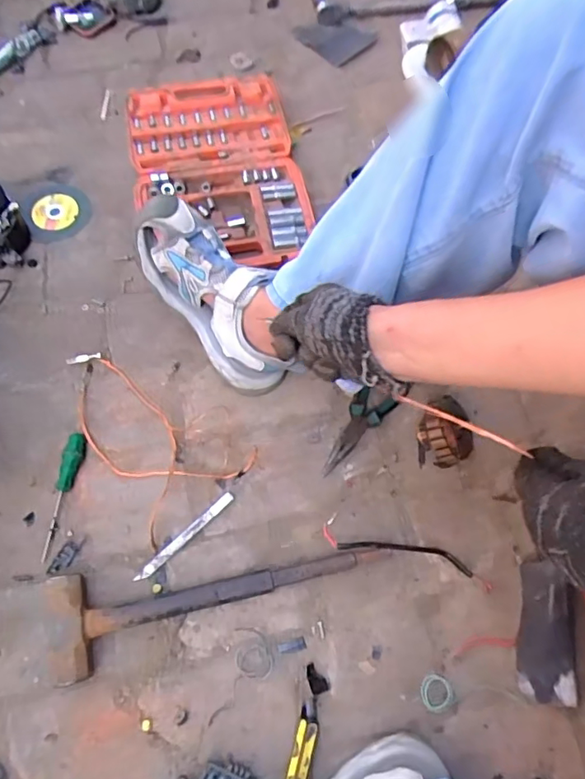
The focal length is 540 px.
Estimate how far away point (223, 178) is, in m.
0.802
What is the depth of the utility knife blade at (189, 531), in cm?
60.4
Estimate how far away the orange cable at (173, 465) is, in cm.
64.8
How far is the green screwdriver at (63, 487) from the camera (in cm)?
61.2
